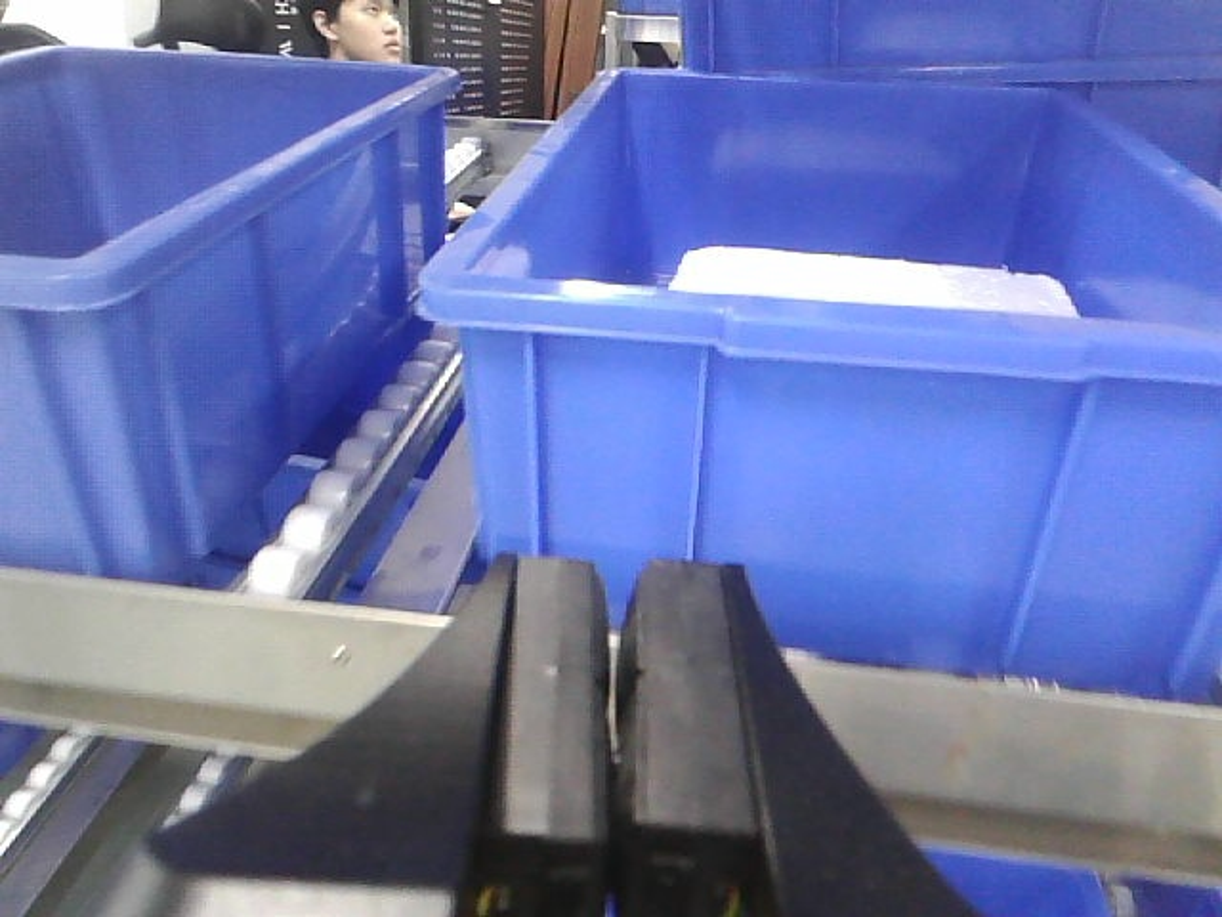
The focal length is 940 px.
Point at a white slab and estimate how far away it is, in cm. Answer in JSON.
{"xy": [869, 283], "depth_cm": 60.9}
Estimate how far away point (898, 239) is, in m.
0.76
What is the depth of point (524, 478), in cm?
40.8
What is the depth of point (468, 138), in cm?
143.1
